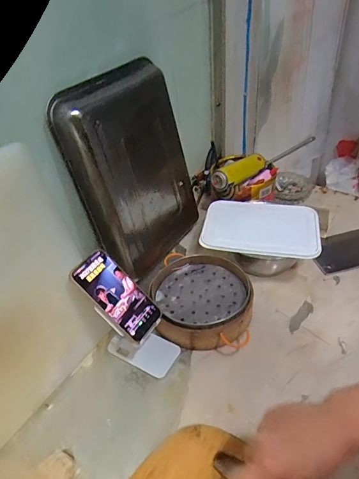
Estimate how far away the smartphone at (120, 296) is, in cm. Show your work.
Edges: (82, 261), (150, 333)
True size across the view ≈ 15.0 cm
Size in pixels = sqrt((150 - 82)^2 + (333 - 261)^2) = 99 px
Focal length ≈ 380 px
Distance from the camera = focal length * true size / size in pixels = 380 * 15.0 / 99 = 57.6 cm
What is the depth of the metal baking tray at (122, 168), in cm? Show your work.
Edges: (75, 84), (153, 270)
True size across the view ≈ 37.2 cm
Size in pixels = sqrt((153 - 75)^2 + (270 - 84)^2) = 202 px
Distance from the camera = focal length * true size / size in pixels = 380 * 37.2 / 202 = 70.0 cm
